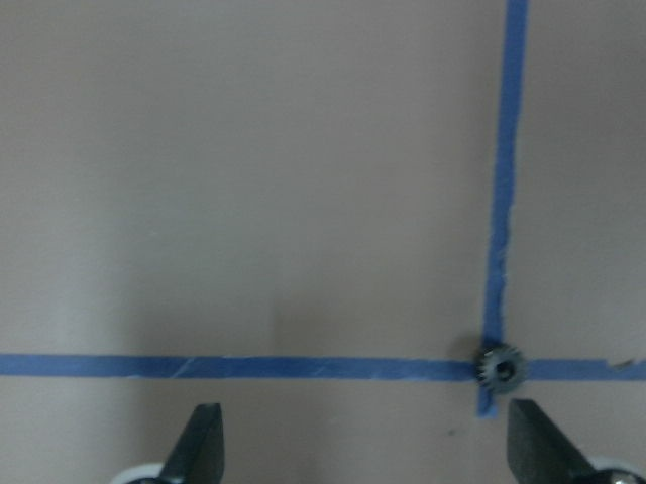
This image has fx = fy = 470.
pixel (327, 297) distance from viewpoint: 209 mm
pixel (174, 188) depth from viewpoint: 205 mm
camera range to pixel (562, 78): 207 mm
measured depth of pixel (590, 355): 214 mm
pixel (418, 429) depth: 214 mm
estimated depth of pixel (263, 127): 204 mm
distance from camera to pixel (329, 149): 206 mm
